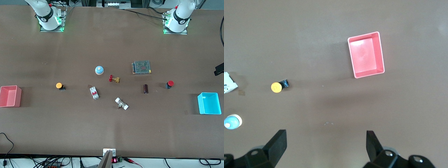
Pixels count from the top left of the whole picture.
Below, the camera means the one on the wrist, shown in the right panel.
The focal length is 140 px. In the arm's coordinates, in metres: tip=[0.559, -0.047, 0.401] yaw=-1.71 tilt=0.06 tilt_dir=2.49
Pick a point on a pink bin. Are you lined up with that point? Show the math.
Pink bin: pixel (366, 54)
Where the gripper would land: (336, 82)
Error right in the picture ~ 0.120 m
Error up in the picture ~ 0.111 m
Picture right, in the arm's axes = (cos(yaw), sin(yaw)) = (cos(-1.71), sin(-1.71)) = (-0.139, -0.990)
Picture up, in the arm's axes = (-sin(yaw), cos(yaw)) = (0.990, -0.139)
Move = error right * picture right + error up * picture up = 0.120 * (-0.139, -0.990) + 0.111 * (0.990, -0.139) = (0.093, -0.134) m
New position = tip + move = (0.559, -0.047) + (0.093, -0.134) = (0.652, -0.181) m
Length of the move = sqrt(0.093**2 + (-0.134)**2) = 0.163 m
Lined up (within 0.02 m)? 0.163 >= 0.02, so no
